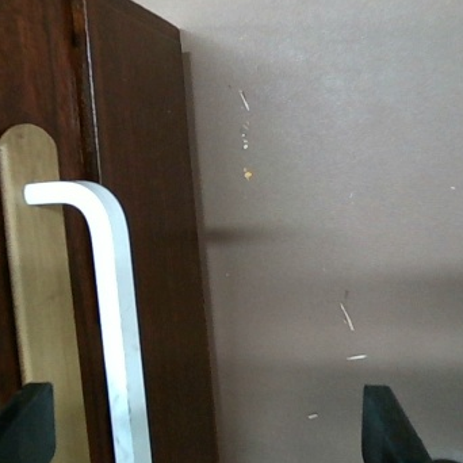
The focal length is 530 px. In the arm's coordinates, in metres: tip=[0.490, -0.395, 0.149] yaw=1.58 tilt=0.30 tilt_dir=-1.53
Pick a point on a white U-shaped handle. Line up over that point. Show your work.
White U-shaped handle: pixel (92, 199)
Where the gripper would land: (303, 277)
Offset right in the image ≈ -0.037 m
Offset up in the image ≈ 0.062 m
Image right, in the arm's axes = (cos(yaw), sin(yaw)) = (cos(1.58), sin(1.58)) = (-0.009, 1.000)
Image up, in the arm's axes = (-sin(yaw), cos(yaw)) = (-1.000, -0.009)
Move = offset right × image right + offset up × image up = -0.037 × (-0.009, 1.000) + 0.062 × (-1.000, -0.009) = (-0.062, -0.038) m
Target = tip + move = (0.490, -0.395) + (-0.062, -0.038) = (0.428, -0.433) m
Distance to move = √((-0.062)² + (-0.038)²) = 0.073 m
Lined up before moving (within 0.02 m)? 0.073 ≥ 0.02, so no
